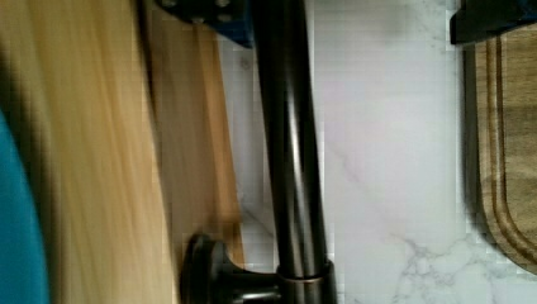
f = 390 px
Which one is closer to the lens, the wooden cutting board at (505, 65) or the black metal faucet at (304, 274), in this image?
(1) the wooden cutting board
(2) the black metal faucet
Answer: (2) the black metal faucet
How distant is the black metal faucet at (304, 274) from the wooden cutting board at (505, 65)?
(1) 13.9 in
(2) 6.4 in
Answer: (2) 6.4 in
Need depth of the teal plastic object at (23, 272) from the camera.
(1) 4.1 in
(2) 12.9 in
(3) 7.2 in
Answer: (1) 4.1 in
